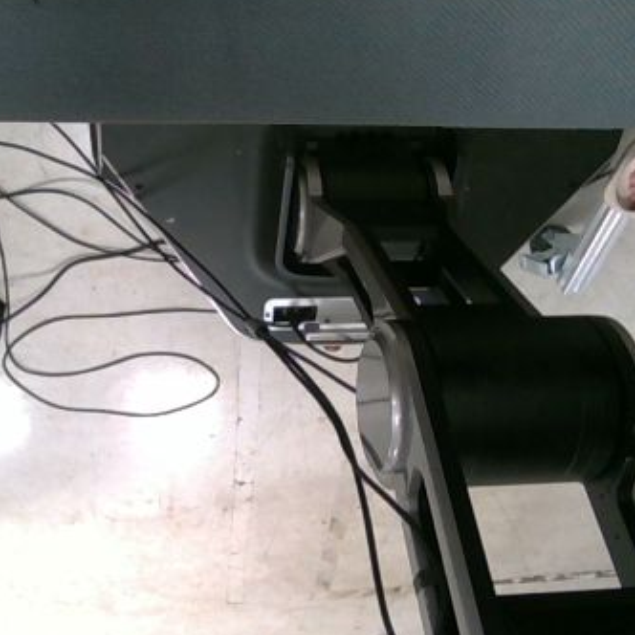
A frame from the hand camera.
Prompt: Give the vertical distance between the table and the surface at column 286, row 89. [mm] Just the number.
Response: 0

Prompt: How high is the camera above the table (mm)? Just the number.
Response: 166

